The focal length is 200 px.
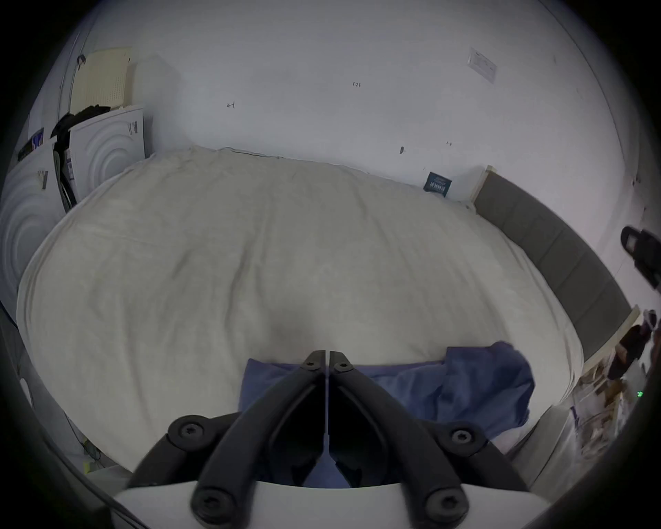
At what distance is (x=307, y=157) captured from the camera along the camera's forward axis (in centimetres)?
97.2

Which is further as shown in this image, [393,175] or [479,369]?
[393,175]

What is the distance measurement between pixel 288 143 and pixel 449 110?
3.071 feet

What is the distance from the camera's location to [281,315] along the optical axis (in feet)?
0.805

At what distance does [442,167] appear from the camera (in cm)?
97.7

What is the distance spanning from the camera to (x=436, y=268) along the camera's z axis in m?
0.409

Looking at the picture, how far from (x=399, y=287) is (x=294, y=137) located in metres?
0.968

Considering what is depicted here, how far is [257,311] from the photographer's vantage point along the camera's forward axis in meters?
0.240

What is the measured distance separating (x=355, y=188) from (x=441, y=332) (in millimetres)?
553

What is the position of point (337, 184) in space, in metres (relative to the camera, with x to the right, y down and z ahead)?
(0.023, -0.289, 0.664)

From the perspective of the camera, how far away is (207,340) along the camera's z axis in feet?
0.637

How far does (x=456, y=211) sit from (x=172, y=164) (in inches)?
51.97

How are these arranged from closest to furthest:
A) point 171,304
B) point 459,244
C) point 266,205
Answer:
point 171,304, point 266,205, point 459,244

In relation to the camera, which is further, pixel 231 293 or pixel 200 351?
pixel 231 293

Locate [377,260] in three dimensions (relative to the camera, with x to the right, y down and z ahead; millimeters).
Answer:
(92, -10, 377)

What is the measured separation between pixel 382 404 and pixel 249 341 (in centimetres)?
19.4

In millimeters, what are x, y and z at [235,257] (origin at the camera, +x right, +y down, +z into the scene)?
(-156, -13, 298)

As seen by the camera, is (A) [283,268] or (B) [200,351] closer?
(B) [200,351]

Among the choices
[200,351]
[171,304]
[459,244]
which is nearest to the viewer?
[200,351]

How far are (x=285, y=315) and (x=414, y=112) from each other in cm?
115.5

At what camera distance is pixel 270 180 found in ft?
1.865

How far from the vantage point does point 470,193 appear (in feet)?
3.474

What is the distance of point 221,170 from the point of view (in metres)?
0.577
